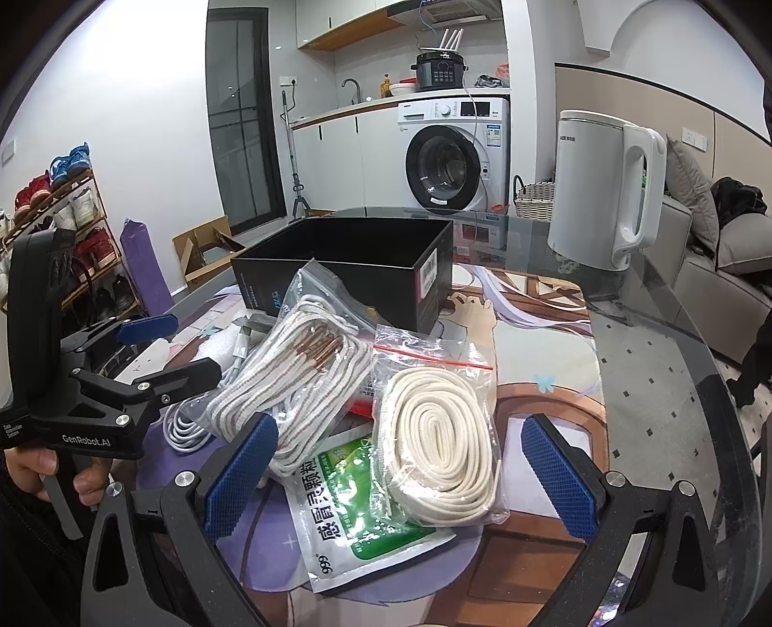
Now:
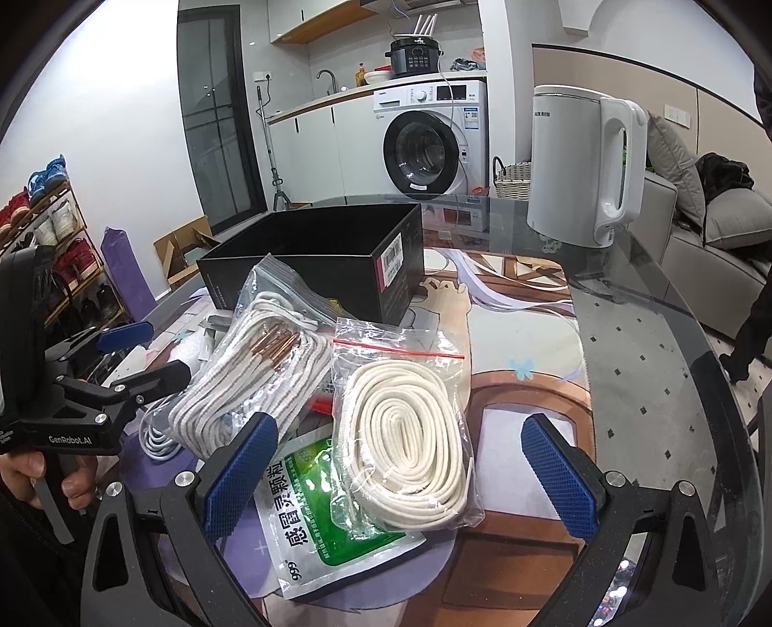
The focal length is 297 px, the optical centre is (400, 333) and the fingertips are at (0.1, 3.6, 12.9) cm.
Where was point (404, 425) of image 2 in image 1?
[439, 428]
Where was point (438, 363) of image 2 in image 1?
[469, 373]
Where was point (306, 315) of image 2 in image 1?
[348, 320]
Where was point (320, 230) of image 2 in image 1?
[353, 239]
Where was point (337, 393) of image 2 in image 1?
[377, 396]
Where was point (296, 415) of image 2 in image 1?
[335, 415]
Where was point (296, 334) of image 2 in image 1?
[339, 337]
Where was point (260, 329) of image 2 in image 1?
[305, 330]
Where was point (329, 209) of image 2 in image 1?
[365, 219]
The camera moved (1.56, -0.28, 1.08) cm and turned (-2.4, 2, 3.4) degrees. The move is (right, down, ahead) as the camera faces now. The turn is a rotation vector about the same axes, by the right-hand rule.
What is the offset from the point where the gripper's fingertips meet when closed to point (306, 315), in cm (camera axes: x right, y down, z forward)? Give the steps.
Same point in image 1: (348, 320)
Lens distortion: too large to triangulate
Estimated depth ~ 16.1 cm
Right of the camera ~ -5.3 cm
Down from the camera ~ -1.1 cm
Offset = (right, down, depth) - fingertips = (-5.3, -1.1, 16.1) - (0.1, 3.6, 12.9) = (-5.4, -4.7, 3.2) cm
Between the fingers? no
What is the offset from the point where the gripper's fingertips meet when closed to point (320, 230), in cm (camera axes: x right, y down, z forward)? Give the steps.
Same point in image 1: (353, 239)
Lens distortion: too large to triangulate
Estimated depth ~ 29.3 cm
Right of the camera ~ -8.4 cm
Down from the camera ~ -11.0 cm
Offset = (right, down, depth) - fingertips = (-8.4, -11.0, 29.3) - (0.1, 3.6, 12.9) = (-8.5, -14.6, 16.4) cm
Between the fingers? no
